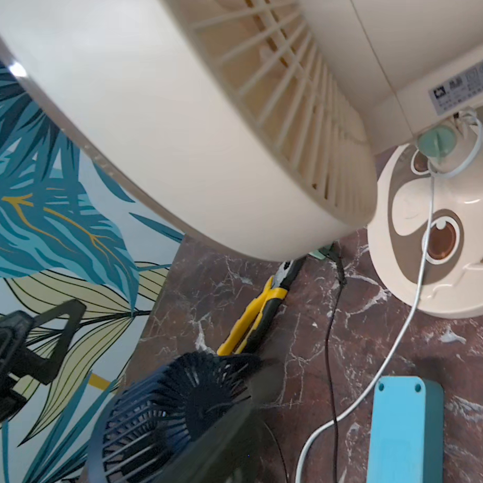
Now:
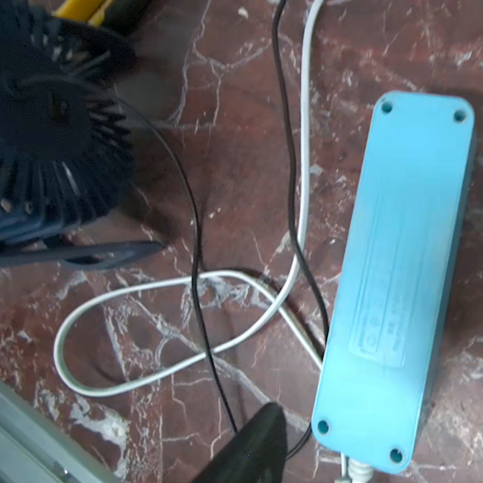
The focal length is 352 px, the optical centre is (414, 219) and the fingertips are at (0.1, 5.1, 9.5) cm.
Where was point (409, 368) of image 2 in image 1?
out of view
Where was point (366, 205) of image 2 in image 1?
[374, 457]
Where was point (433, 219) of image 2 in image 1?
[411, 463]
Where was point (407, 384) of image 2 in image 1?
out of view
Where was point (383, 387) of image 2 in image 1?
out of view
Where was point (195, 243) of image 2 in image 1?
out of view
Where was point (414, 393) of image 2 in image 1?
out of view
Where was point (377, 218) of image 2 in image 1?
[381, 466]
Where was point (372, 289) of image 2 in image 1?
out of view
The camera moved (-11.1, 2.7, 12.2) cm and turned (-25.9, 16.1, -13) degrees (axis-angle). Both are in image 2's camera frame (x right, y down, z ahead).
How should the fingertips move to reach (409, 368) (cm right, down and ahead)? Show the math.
Match in image 1: out of view, so can't triangulate
Depth ~ 15.8 cm
Right of the camera ~ -0.2 cm
Down from the camera ~ 6.2 cm
From the fingertips = (right, down, depth) - fingertips = (-0.2, 6.2, 15.8) - (0.1, 5.1, 9.5) = (-0.3, 1.1, 6.3) cm
If I closed now, would that point be between the fingertips? no
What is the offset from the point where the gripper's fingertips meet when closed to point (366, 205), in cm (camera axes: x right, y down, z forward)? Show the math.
Match in image 1: (374, 457)
Lens distortion: small
Corrected for the turn = (374, 457) rotated by (25.9, -16.1, 13) degrees = (250, 256)
Disparity in x = 250 - 366 = -116 px
Pixels from centre = 250 - 414 = -164 px
Depth = (focal length * move right - pixels from centre * move ahead) / disparity = (352 * (-11.1) - (-164) * 12.2) / (-116) = (-3907.2 - (-2000.8)) / (-116) = -1906.4 / (-116) = 16.4 cm
Right of the camera = (x - centre x) * depth / focal length = (366 - 414) * 16.4 / 352 = -2.2 cm
Down from the camera = (y - centre y) * depth / focal length = (205 - 219) * 16.4 / 352 = -0.7 cm
From the fingertips = (right, down, depth) - fingertips = (-2.2, -0.7, 16.4) - (0.1, 5.1, 9.5) = (-2.3, -5.8, 6.9) cm
If I closed now, would that point be between the fingertips? no
